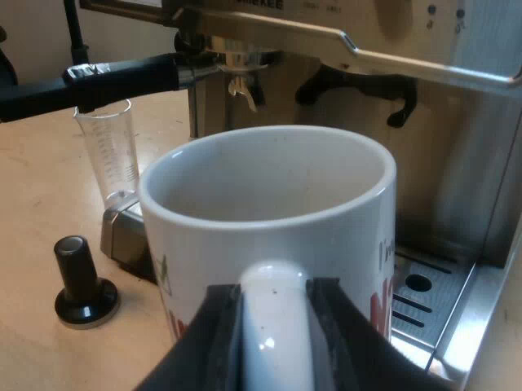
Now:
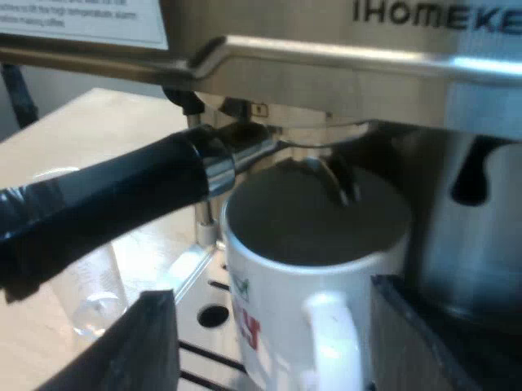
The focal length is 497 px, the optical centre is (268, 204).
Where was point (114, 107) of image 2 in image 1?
hidden
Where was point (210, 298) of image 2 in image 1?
hidden
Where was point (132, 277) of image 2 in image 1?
hidden
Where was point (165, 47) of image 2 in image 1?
[161, 6]
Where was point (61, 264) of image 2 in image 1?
[105, 101]
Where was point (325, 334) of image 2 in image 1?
hidden
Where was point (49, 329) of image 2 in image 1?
[87, 206]
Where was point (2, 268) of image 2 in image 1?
[81, 94]
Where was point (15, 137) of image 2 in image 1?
hidden
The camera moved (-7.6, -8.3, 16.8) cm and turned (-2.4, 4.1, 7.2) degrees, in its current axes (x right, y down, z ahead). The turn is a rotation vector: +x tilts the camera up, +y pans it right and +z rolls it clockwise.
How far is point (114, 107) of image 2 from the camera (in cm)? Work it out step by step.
In image 1: hidden, so can't triangulate
Depth ~ 64.7 cm
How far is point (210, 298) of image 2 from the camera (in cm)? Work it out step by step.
In image 1: hidden, so can't triangulate
Depth ~ 30.0 cm
